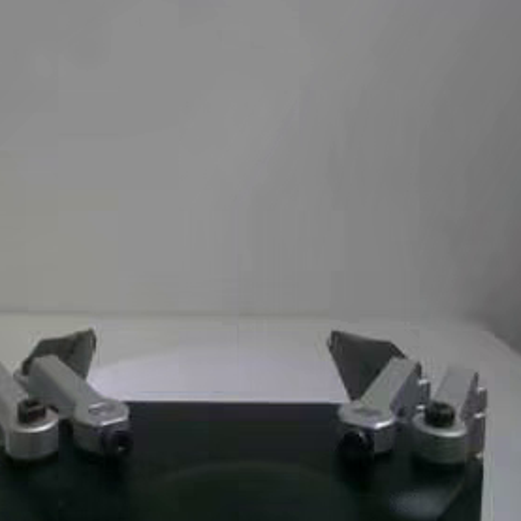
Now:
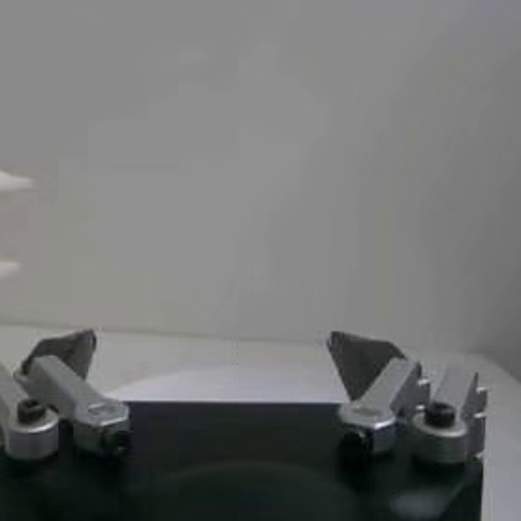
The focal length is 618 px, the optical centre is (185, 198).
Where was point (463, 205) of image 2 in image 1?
[447, 167]
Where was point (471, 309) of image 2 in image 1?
[459, 275]
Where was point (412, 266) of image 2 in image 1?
[396, 233]
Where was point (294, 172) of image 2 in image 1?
[267, 140]
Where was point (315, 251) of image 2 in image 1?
[292, 222]
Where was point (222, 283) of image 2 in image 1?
[198, 260]
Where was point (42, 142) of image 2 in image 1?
[2, 122]
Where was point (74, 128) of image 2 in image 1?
[34, 107]
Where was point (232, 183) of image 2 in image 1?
[202, 155]
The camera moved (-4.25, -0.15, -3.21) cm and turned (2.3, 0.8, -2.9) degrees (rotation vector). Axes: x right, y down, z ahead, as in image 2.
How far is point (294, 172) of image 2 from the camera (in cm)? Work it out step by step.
In image 1: (267, 140)
Lens distortion: small
Without the rotation = (267, 140) rotated by (-2.3, -0.8, 2.9) degrees = (260, 169)
Parallax in x = 260 − 294 = -34 px
Pixels from centre = 260 − 185 = 75 px
Depth = (focal length × move right − pixels from centre × move ahead) ÷ parallax = (618 × (-4.25) − 75 × (-3.21)) ÷ (-34) = (-2626.5 − (-240.75)) ÷ (-34) = -2385.75 ÷ (-34) = 70.2 cm
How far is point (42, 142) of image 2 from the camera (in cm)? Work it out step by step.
In image 1: (2, 122)
Lens distortion: small
Without the rotation = (2, 122) rotated by (-2.3, -0.8, 2.9) degrees = (-3, 137)
Parallax in x = -3 − 42 = -45 px
Pixels from centre = -3 − 185 = -188 px
Depth = (focal length × move right − pixels from centre × move ahead) ÷ parallax = (618 × (-4.25) − (-188) × (-3.21)) ÷ (-45) = (-2626.5 − 603.48) ÷ (-45) = -3229.98 ÷ (-45) = 71.8 cm
